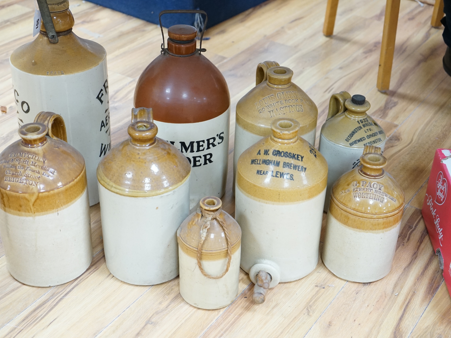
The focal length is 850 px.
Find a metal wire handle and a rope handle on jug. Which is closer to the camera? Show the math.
Metal wire handle: at (183, 12), depth: about 215.8 cm
Rope handle on jug: at (203, 235), depth: about 192.3 cm
Depths: 192.3 < 215.8
Closer to the camera: rope handle on jug
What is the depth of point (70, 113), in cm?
222.1
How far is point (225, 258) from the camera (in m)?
1.950
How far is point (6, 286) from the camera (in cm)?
210.4
